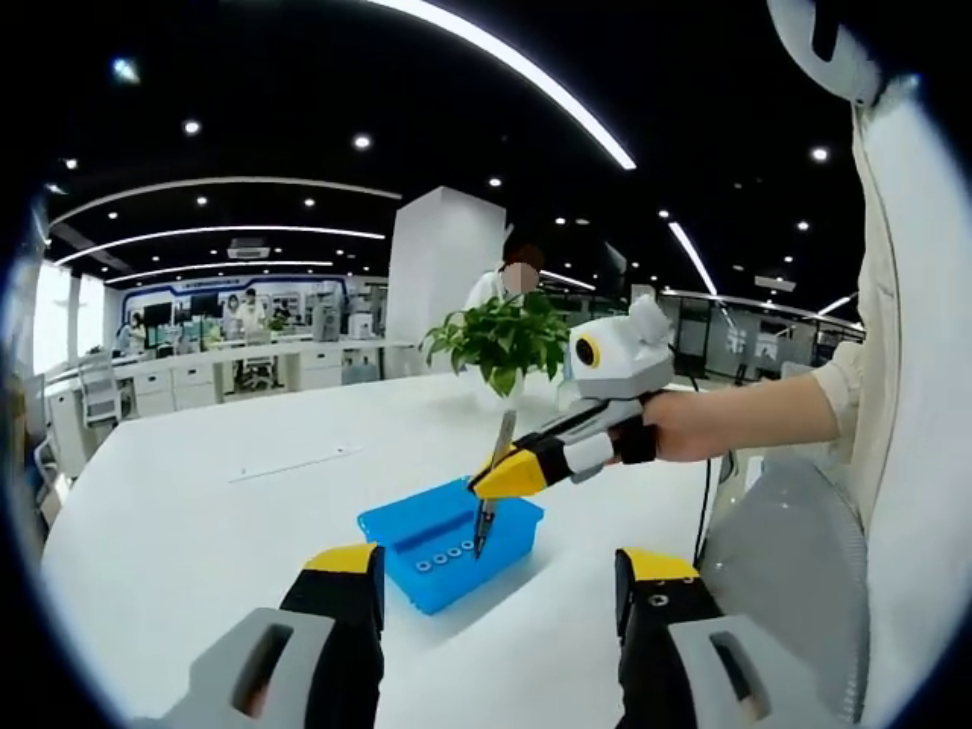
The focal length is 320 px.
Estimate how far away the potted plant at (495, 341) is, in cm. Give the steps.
Real size: about 22.8 cm
Endpoints: (475, 308), (521, 383)
Size in pixels = sqrt((521 - 475)^2 + (383 - 308)^2) = 88 px
Depth = focal length * real size / size in pixels = 320 * 22.8 / 88 = 82.9 cm
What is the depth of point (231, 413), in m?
0.662
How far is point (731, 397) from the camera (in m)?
0.215
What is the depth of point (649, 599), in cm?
6.7
